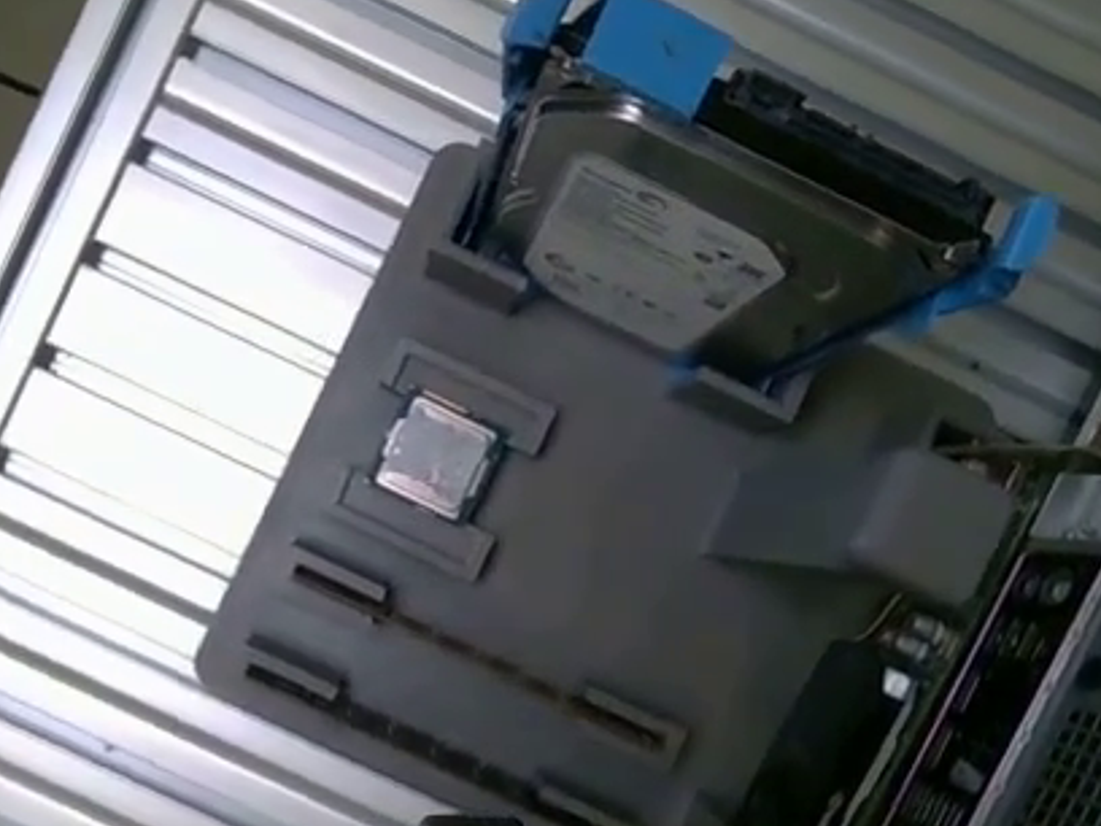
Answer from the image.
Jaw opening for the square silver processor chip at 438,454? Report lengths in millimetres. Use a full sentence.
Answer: A gripper closing on the square silver processor chip at 438,454 needs an opening of about 36 millimetres.
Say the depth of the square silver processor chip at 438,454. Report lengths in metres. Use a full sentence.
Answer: Along the camera's viewing axis, the square silver processor chip at 438,454 is 0.355 metres out.
